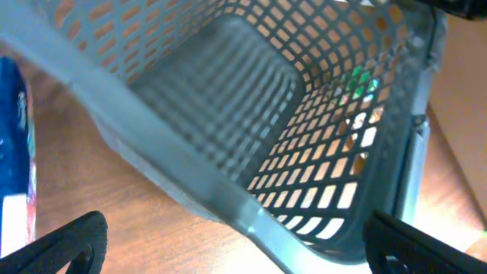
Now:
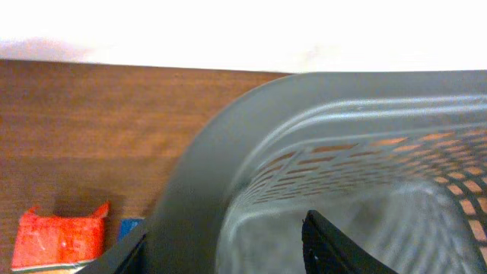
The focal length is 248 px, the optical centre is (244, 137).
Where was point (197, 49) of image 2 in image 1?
out of view
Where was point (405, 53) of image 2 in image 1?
out of view
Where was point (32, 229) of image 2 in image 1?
out of view
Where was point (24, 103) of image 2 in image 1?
out of view
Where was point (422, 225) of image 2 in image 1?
[258, 78]
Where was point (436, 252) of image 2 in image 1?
[269, 94]
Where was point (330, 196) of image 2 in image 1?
[182, 56]
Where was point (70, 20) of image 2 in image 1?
out of view
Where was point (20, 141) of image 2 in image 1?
out of view
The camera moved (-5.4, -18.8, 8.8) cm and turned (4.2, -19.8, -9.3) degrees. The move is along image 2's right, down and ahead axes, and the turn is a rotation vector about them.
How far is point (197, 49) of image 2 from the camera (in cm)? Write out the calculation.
Same point in image 1: out of view, so can't triangulate
Estimated depth ≈ 36.6 cm
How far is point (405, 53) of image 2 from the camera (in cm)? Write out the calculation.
Same point in image 1: out of view, so can't triangulate
Estimated depth ≈ 41.1 cm
